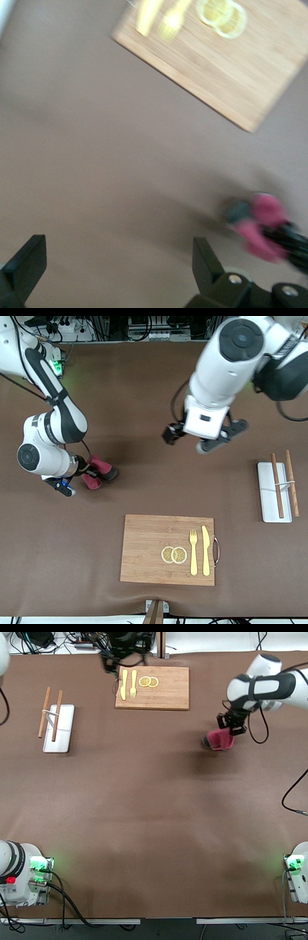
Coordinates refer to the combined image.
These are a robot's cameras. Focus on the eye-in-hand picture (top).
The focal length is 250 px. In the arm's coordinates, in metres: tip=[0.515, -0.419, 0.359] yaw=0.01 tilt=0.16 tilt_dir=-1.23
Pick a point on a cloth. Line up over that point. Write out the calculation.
Cloth: pixel (269, 208)
Going straight down, the gripper lands at: (121, 145)
Offset right in the image ≈ 0.290 m
Offset up in the image ≈ -0.122 m
Image right, in the arm's axes = (cos(yaw), sin(yaw)) = (cos(0.01), sin(0.01)) = (1.000, 0.010)
Image up, in the arm's axes = (-sin(yaw), cos(yaw)) = (-0.010, 1.000)
Move = offset right * image right + offset up * image up = 0.290 * (1.000, 0.010) + (-0.122) * (-0.010, 1.000) = (0.291, -0.119) m
New position = tip + move = (0.515, -0.419) + (0.291, -0.119) = (0.806, -0.538) m
Length of the move = sqrt(0.291^2 + (-0.119)^2) = 0.314 m
Lined up before the move (within 0.02 m)? 0.314 >= 0.02, so no
